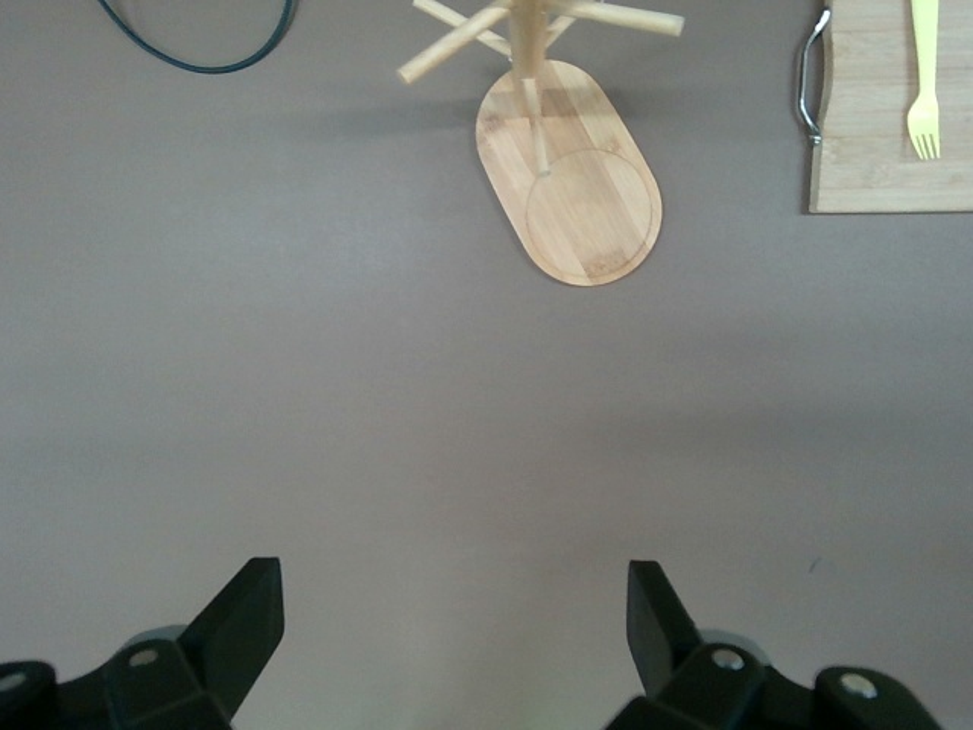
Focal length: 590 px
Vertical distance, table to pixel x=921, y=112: 20 millimetres
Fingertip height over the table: 442 millimetres
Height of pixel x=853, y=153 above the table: 17 millimetres
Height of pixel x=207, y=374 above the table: 0 millimetres
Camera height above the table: 594 millimetres
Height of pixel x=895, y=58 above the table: 17 millimetres
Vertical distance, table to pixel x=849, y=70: 17 millimetres
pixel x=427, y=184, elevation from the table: 0 millimetres
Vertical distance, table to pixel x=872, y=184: 16 millimetres
